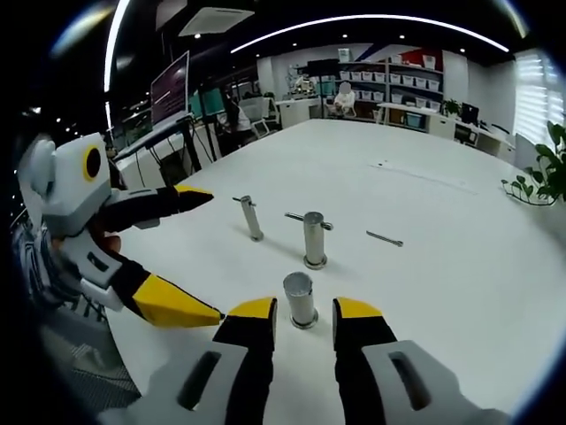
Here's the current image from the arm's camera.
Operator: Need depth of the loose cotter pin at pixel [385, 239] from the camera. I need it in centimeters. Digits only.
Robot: 21.9
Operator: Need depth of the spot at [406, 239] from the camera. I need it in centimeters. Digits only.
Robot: 21.5
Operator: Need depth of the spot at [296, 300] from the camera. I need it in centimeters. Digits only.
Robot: 11.5
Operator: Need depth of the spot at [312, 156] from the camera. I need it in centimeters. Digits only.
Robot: 47.5
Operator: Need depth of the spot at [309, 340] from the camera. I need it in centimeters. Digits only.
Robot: 13.8
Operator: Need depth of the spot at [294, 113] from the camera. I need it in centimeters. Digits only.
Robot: 295.8
